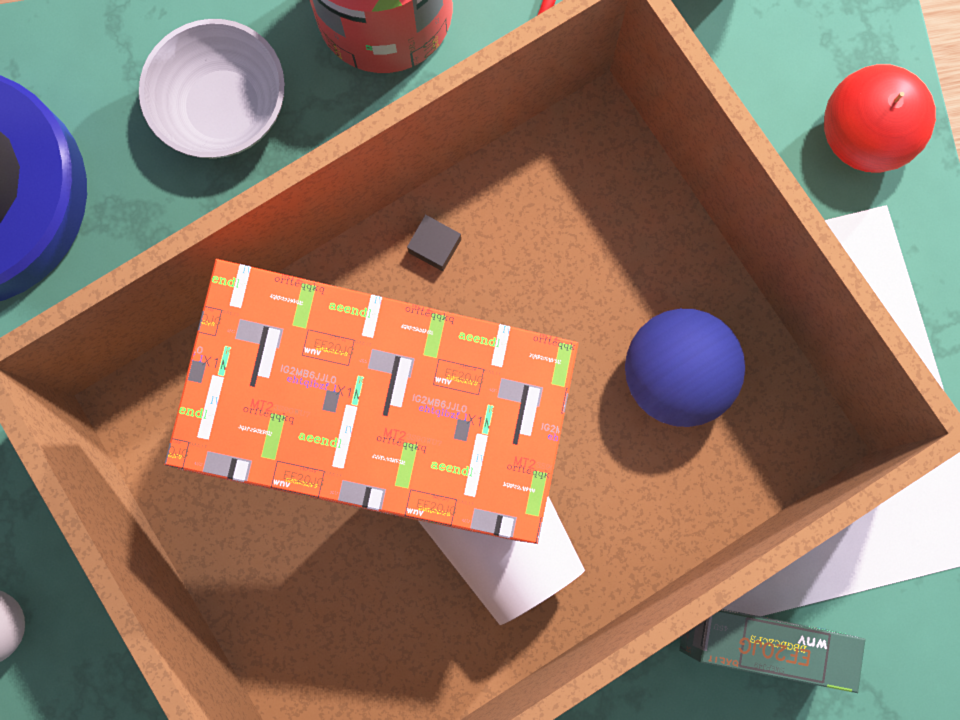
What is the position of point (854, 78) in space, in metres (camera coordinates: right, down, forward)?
(0.217, -0.163, 0.679)

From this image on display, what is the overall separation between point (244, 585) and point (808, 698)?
330 millimetres

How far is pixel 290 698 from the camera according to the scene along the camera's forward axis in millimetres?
667

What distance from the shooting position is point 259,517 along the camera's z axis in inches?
26.88

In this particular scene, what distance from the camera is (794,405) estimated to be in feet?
2.27

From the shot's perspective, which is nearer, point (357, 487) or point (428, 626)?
point (357, 487)

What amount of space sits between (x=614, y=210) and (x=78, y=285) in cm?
32.8

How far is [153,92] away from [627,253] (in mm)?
301

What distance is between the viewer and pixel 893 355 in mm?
579

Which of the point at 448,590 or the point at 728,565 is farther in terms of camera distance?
the point at 448,590

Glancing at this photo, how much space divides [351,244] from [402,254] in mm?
32

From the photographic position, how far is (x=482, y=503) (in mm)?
546

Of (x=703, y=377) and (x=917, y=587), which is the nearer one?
(x=703, y=377)

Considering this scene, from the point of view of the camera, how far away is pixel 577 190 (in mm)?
713

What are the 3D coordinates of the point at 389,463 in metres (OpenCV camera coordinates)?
(-0.042, 0.048, 0.543)

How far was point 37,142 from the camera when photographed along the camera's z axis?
2.252 feet

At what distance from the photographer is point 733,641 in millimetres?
606
